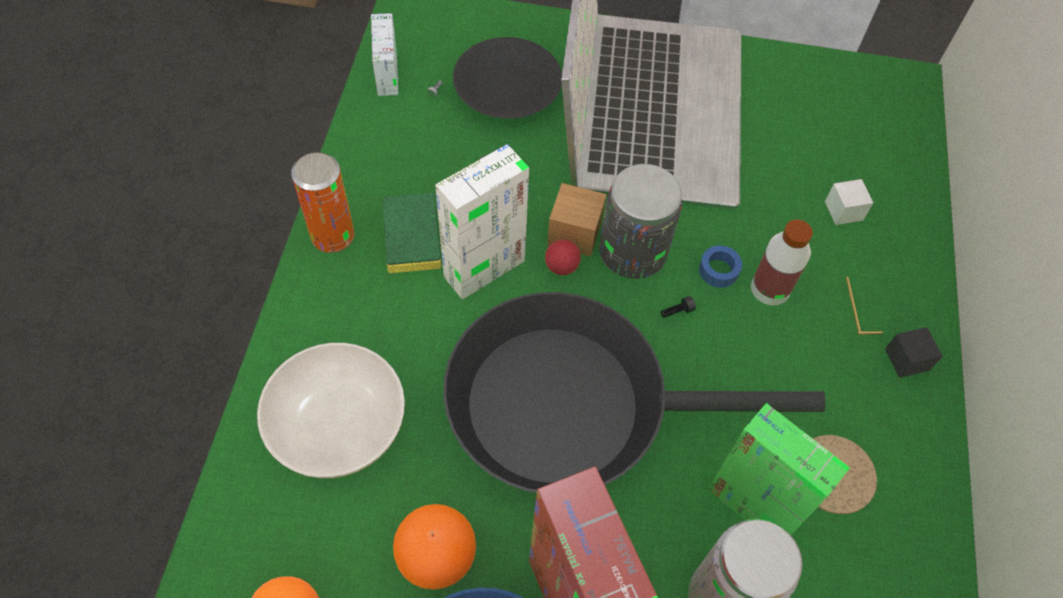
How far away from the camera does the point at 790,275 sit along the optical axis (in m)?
1.060

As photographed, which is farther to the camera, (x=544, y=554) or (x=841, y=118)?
(x=841, y=118)

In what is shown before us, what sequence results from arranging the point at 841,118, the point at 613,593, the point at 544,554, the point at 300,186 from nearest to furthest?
the point at 613,593 → the point at 544,554 → the point at 300,186 → the point at 841,118

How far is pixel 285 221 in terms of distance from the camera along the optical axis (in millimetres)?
2109

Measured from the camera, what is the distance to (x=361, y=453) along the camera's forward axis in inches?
39.34

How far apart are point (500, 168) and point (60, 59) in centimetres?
183.6

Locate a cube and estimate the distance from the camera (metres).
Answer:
(848,202), 1.155 metres

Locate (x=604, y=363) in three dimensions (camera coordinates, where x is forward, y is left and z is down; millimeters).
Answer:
(1068, -83, 74)

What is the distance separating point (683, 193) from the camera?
1185mm

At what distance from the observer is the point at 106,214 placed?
210.2cm

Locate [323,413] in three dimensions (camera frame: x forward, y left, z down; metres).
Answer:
(1.026, 0.230, 0.126)

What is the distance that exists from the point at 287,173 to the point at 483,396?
4.297 feet

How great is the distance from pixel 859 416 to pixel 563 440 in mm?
337

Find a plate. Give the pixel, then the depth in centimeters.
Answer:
[507, 77], 128.6 centimeters

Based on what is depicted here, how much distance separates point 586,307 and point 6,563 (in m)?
1.298

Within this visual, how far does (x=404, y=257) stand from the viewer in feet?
3.635

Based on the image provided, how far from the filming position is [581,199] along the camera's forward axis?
1.120 m

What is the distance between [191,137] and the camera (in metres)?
2.221

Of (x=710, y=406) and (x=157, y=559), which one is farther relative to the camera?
(x=157, y=559)
